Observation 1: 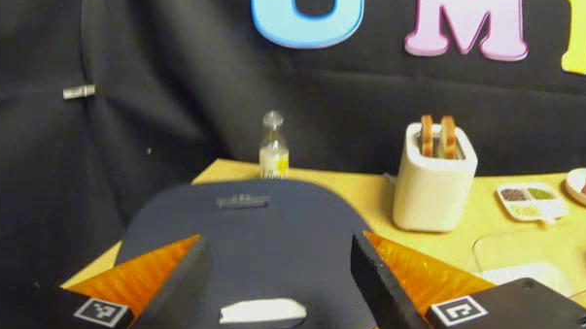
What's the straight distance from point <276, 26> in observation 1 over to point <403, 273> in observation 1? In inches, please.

27.3 in

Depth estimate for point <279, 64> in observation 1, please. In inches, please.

27.6 in

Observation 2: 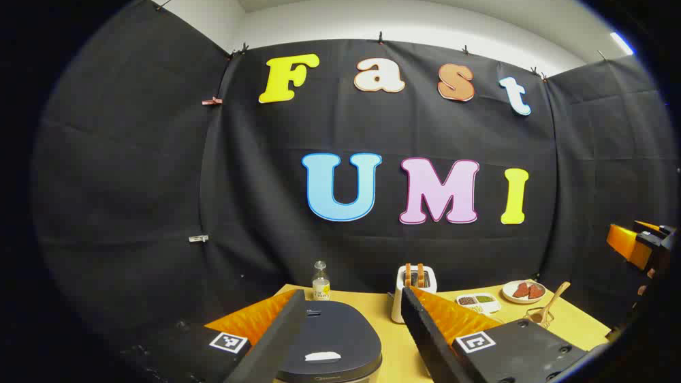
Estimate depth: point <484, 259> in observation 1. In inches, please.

16.9 in

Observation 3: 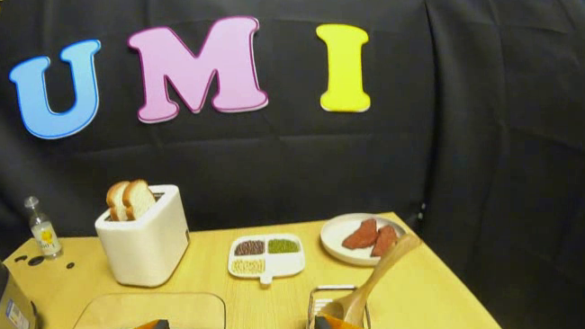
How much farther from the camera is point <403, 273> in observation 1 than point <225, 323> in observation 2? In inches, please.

1.3 in

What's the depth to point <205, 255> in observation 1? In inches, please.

5.7 in

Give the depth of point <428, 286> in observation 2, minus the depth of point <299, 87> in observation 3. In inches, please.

-9.8 in

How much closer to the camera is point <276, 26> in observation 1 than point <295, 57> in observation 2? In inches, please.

9.7 in

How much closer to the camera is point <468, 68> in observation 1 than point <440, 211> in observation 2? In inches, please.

6.9 in

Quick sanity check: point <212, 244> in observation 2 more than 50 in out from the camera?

no

